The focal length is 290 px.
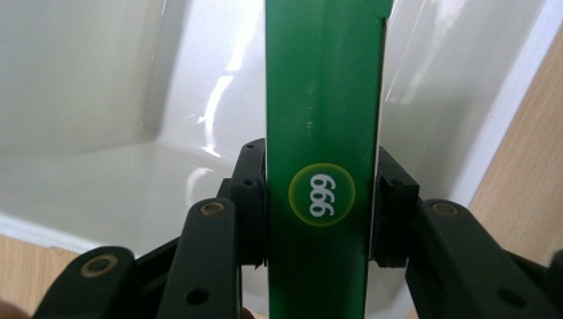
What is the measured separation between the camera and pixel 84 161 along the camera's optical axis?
15.3cm

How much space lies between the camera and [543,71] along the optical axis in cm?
19.8

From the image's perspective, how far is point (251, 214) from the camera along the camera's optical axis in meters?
0.08

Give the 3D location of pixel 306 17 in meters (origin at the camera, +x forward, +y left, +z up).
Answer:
(0.071, -0.006, 0.035)

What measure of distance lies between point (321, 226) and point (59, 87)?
0.15 m

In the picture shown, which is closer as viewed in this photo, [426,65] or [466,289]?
[466,289]

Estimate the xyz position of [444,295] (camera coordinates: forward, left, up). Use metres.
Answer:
(0.058, -0.033, -0.028)

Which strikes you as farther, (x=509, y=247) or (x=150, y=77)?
(x=509, y=247)

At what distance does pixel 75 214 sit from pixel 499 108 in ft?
0.49

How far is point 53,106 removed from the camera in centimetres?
14.4

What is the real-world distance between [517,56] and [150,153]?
20.0cm

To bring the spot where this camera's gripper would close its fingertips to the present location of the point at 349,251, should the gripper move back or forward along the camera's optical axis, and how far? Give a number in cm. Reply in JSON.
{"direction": "back", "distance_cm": 3.2}

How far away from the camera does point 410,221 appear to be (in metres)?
0.08

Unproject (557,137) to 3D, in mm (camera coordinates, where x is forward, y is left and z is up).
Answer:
(208, -200, 16)

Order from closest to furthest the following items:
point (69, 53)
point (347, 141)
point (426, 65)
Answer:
1. point (347, 141)
2. point (69, 53)
3. point (426, 65)

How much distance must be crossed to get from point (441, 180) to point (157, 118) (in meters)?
0.19

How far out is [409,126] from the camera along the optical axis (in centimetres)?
20.8

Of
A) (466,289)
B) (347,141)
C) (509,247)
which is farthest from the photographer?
(509,247)

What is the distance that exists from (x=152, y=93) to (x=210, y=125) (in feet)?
0.15

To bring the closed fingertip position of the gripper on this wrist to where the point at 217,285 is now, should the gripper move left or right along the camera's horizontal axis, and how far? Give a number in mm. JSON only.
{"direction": "left", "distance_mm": 21}

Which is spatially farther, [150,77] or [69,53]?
[150,77]

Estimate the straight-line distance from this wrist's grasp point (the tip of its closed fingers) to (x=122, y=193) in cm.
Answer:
9.1

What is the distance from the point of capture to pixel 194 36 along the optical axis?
20.1cm

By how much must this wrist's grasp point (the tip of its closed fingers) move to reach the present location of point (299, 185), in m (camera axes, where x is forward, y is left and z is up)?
(-0.034, 0.005, 0.000)

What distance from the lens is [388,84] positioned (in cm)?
20.1

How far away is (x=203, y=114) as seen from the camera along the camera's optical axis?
0.21 meters

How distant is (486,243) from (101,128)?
203 millimetres
